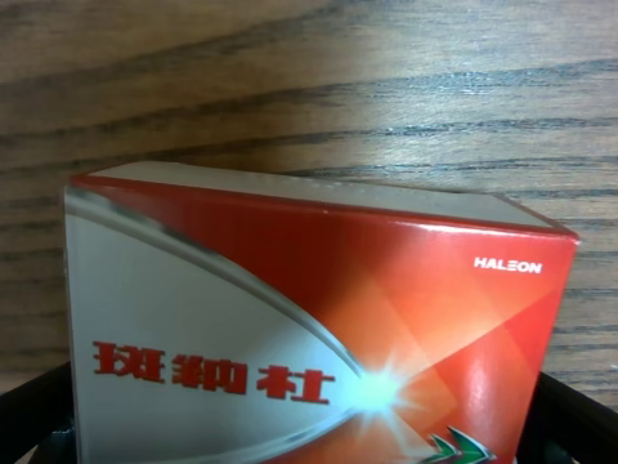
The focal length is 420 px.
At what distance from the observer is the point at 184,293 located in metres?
0.061

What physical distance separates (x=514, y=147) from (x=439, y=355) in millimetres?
47

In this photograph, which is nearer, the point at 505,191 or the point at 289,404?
the point at 289,404

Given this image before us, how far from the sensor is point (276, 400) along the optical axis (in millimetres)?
64

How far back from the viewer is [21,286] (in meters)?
0.092

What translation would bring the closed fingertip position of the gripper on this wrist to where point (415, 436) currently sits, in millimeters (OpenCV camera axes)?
(19, -2, -30)

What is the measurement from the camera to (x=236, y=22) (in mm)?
78

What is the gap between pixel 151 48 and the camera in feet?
0.259

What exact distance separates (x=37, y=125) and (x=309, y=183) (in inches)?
2.22

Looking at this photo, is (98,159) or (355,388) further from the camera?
(98,159)

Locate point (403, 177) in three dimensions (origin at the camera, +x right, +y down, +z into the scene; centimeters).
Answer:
(1.9, -1.1, 8.5)

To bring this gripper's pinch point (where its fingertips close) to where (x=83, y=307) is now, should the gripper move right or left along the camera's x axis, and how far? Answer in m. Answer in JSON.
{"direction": "left", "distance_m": 0.032}

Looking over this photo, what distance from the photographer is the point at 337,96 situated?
8.1cm

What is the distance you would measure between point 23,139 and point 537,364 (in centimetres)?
10.2

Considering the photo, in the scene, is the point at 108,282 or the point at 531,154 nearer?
the point at 108,282

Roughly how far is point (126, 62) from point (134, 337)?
5.2cm

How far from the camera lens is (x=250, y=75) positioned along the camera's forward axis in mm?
80

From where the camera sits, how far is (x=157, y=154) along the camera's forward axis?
0.275 ft

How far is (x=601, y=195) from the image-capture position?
0.282ft

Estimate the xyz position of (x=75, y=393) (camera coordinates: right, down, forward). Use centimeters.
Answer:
(-3.7, 2.6, 6.6)

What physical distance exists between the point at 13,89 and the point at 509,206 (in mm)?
96

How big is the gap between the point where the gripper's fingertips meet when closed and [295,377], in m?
0.034

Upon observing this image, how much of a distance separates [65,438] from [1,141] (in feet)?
0.200

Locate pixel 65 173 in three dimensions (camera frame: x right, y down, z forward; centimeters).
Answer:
(-5.0, -1.2, 8.5)
